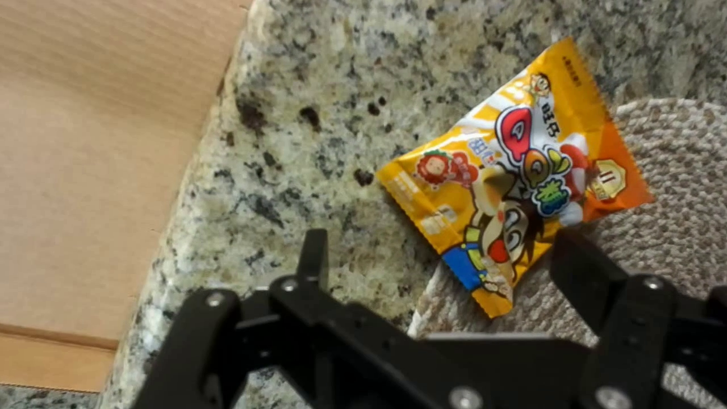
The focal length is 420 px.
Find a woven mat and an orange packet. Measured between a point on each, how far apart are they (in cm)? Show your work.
Woven mat: at (681, 187), depth ~ 26.1 cm
Orange packet: at (511, 176), depth ~ 18.7 cm
Difference in the image plane ~ 13.2 cm
Depth difference = 26.1 - 18.7 = 7.4 cm
Distance = sqrt(difference in the image plane**2 + depth difference**2) = sqrt(13.2**2 + 7.4**2) = 15.1 cm
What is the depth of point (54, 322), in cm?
25.1
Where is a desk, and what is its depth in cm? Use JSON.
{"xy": [272, 187], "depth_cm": 17.3}
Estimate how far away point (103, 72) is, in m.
0.239
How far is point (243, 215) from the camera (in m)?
0.171
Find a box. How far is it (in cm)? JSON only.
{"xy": [86, 171], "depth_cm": 24.4}
